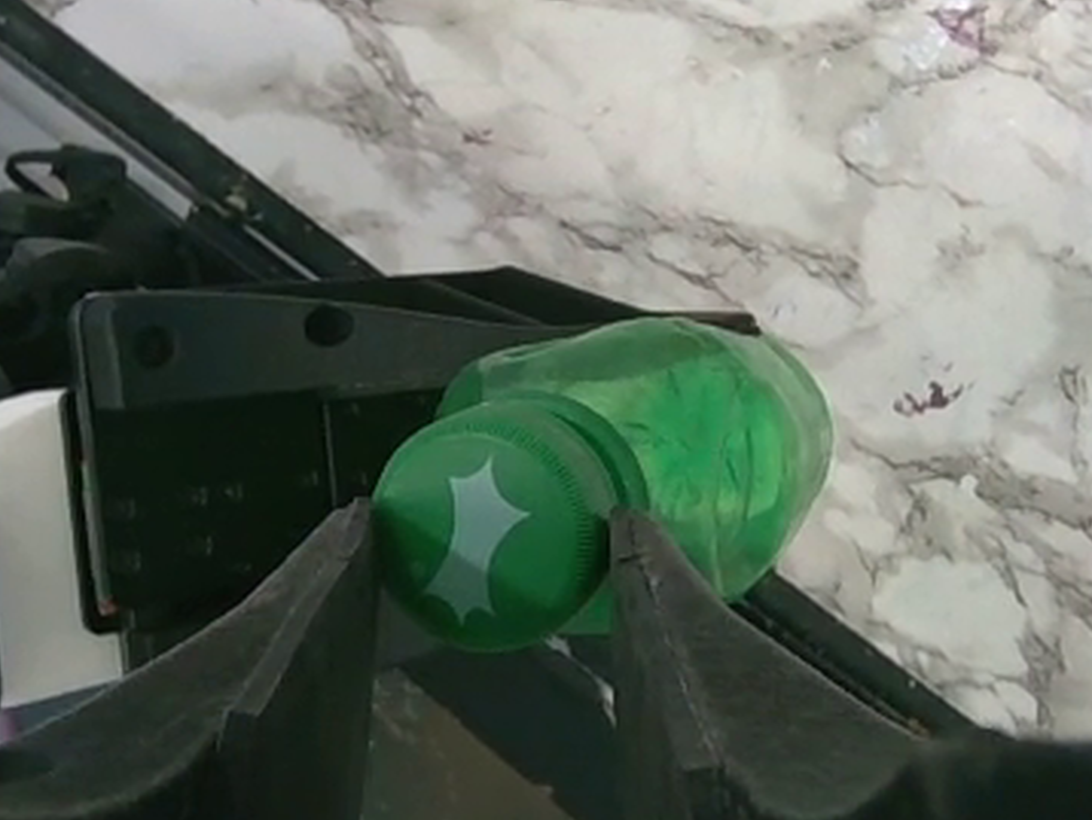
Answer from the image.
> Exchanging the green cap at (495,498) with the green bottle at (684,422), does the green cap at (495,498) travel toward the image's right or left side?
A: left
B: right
B
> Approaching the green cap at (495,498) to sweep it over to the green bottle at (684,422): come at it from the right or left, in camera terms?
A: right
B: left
B
